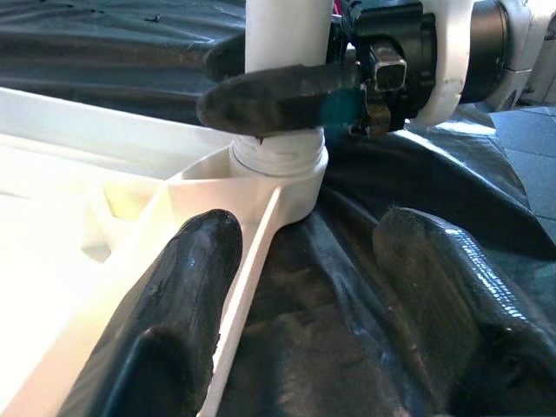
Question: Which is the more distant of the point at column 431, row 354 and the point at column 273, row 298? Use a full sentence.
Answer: As for the point at column 431, row 354 and the point at column 273, row 298, the farther away is the point at column 273, row 298.

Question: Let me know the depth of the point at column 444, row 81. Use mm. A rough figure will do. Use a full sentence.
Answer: Looking through the camera, the point at column 444, row 81 is about 134 millimetres away.

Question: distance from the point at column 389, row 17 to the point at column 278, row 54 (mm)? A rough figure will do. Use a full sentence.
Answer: As the crow flies, the point at column 389, row 17 to the point at column 278, row 54 is 46 millimetres.

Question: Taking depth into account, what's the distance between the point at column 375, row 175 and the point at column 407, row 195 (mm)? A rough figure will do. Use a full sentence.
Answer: distance from the point at column 375, row 175 to the point at column 407, row 195 is roughly 23 millimetres

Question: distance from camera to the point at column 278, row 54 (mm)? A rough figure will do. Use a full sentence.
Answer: The camera sees the point at column 278, row 54 at a depth of 149 millimetres.

